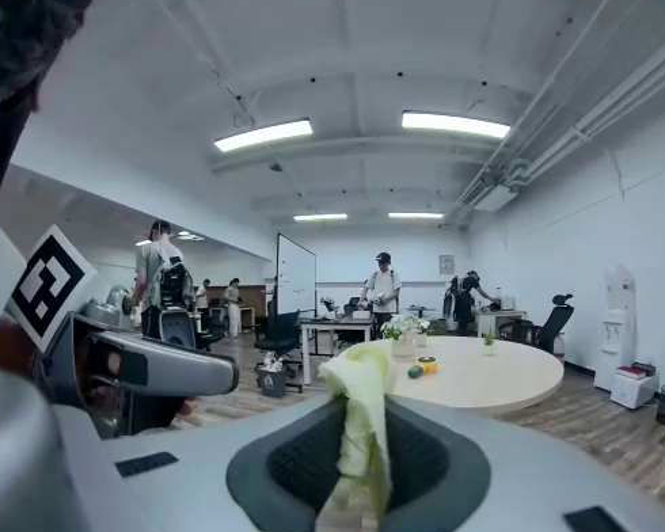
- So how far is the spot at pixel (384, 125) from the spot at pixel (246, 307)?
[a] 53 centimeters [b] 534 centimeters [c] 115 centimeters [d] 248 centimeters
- [b]
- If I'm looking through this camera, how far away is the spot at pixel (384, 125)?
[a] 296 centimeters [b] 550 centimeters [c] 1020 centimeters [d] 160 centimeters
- [a]
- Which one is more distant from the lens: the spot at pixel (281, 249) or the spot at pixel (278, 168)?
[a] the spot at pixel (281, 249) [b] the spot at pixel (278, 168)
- [b]
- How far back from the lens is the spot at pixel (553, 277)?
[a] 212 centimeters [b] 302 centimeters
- [a]
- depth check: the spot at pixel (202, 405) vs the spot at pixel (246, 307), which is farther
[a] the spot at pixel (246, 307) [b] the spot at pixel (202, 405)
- [a]
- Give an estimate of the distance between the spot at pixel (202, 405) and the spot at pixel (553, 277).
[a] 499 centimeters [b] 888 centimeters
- [a]
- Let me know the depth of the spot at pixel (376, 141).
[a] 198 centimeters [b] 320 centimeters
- [b]
